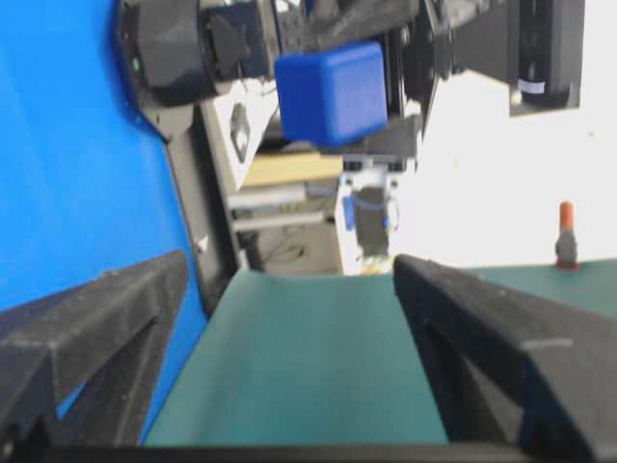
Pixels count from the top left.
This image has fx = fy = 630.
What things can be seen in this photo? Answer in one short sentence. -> There are two dark gripper fingers, a green surface, a blue surface, a black robot arm holding a small block, and some blurry items in the background.
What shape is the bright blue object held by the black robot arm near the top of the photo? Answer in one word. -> Cube
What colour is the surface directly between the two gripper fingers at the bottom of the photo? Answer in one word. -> Green
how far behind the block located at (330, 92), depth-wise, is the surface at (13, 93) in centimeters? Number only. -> 23.3
